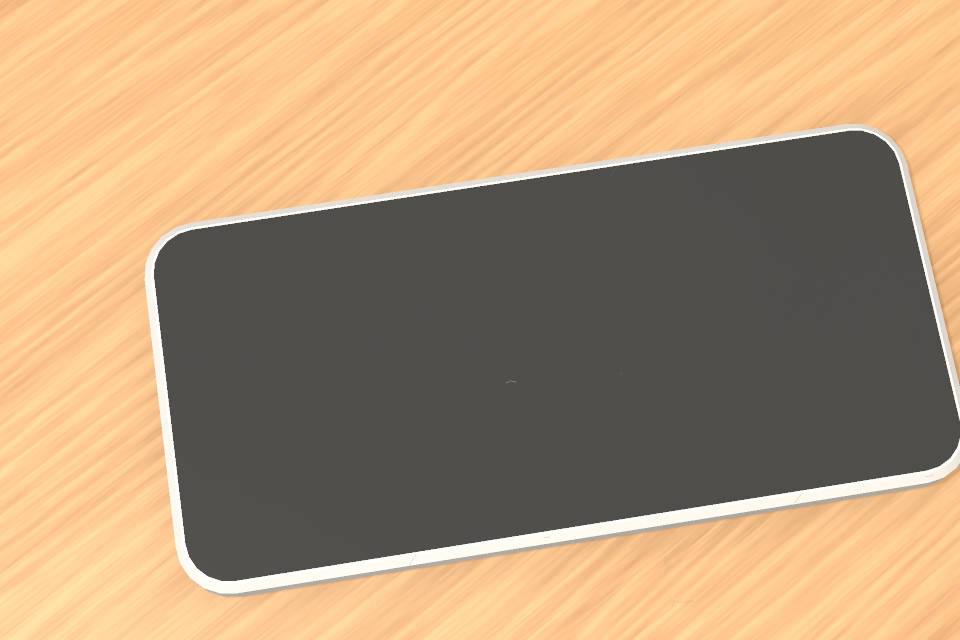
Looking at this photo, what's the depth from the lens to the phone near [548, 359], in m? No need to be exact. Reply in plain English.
Depth: 0.33 m.
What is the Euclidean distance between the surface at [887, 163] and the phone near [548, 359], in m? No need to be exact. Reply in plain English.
Around 0.07 m, point to point.
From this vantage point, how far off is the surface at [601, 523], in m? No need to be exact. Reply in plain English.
It's 0.32 m away.
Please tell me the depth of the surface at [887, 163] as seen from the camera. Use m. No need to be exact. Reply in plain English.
That's 0.34 m.
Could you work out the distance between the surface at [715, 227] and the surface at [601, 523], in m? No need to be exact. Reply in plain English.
About 0.06 m.
